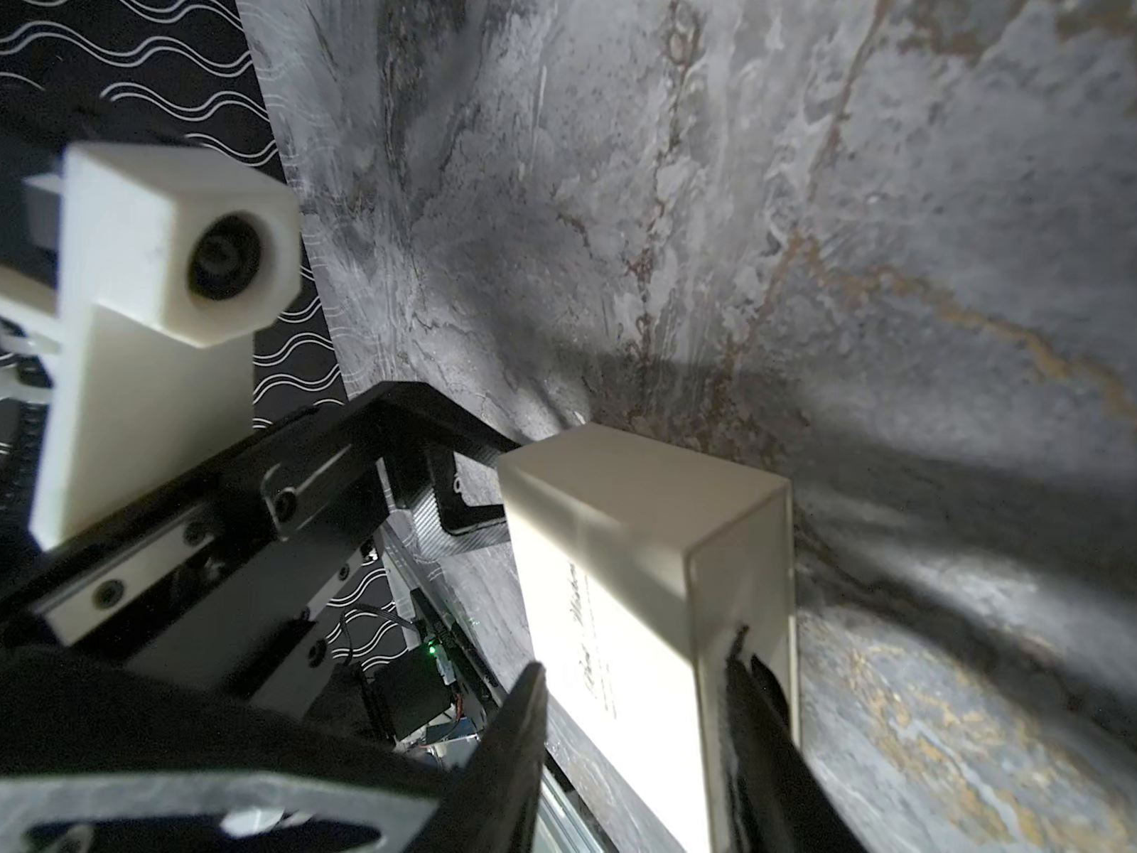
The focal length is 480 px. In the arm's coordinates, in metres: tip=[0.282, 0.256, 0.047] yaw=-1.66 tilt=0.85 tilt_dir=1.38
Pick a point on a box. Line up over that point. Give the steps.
Box: at (650, 531)
Spot straight below the gripper: (661, 671)
Offset right in the image ≈ -0.007 m
Offset up in the image ≈ 0.027 m
Image right, in the arm's axes = (cos(yaw), sin(yaw)) = (cos(-1.66), sin(-1.66)) = (-0.089, -0.996)
Image up, in the arm's axes = (-sin(yaw), cos(yaw)) = (0.996, -0.089)
Move = offset right * image right + offset up * image up = -0.007 * (-0.089, -0.996) + 0.027 * (0.996, -0.089) = (0.028, 0.005) m
New position = tip + move = (0.282, 0.256) + (0.028, 0.005) = (0.310, 0.261) m
Length of the move = sqrt(0.028^2 + 0.005^2) = 0.028 m
Already lined up (within 0.02 m)? 0.028 >= 0.02, so no
